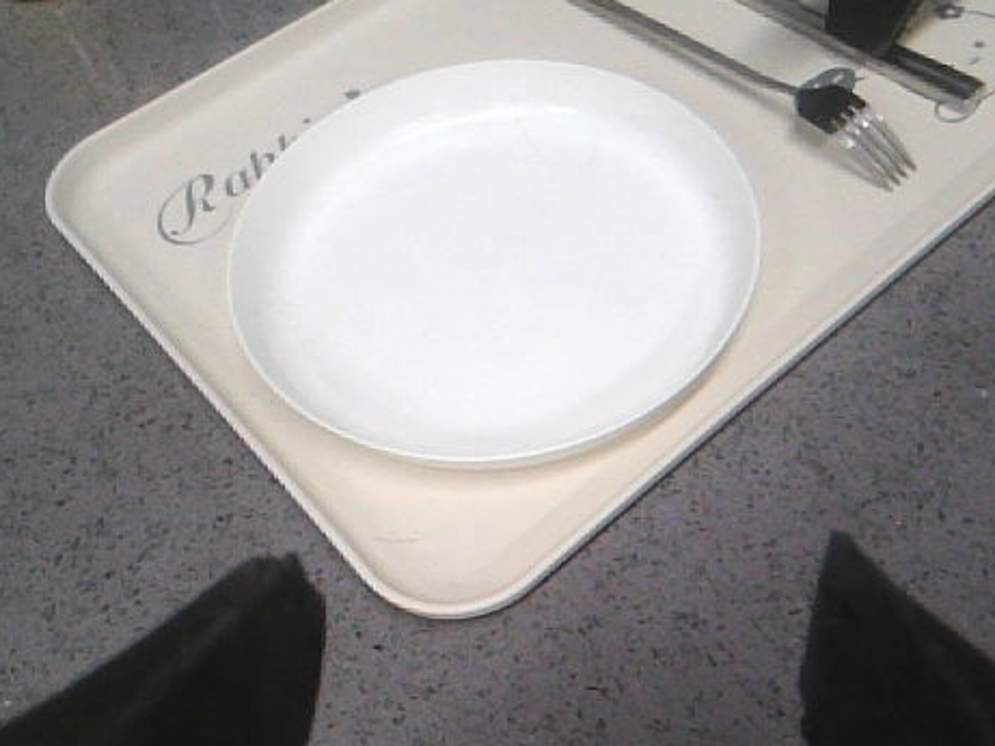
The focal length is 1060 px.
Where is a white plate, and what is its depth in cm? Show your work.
Location: (497, 259)
Edge pixels: (232, 263), (756, 263)
Size in the image = 756 − 232 = 524 px
Physical size ≈ 18.0 cm
Depth = focal length × physical size ÷ size in the image = 1060 × 18.0 ÷ 524 = 36.4 cm
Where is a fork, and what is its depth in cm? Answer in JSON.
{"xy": [823, 98], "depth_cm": 39.8}
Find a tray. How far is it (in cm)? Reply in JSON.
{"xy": [447, 544], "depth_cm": 32.1}
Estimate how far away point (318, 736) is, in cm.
29.2
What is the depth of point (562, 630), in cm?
30.5
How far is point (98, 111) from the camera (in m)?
0.450
